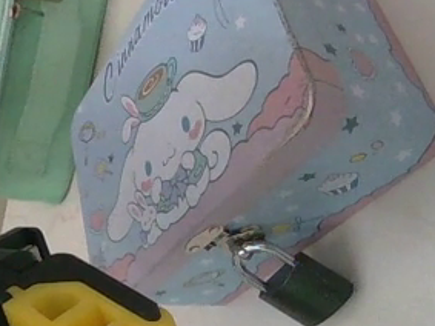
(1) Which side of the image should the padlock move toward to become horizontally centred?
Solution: left
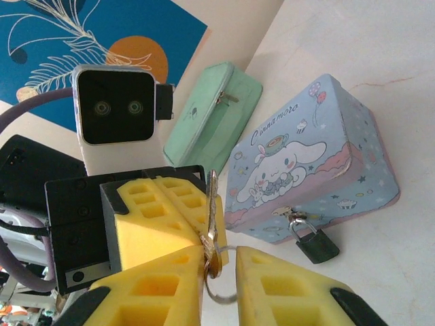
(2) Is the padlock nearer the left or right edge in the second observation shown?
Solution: right
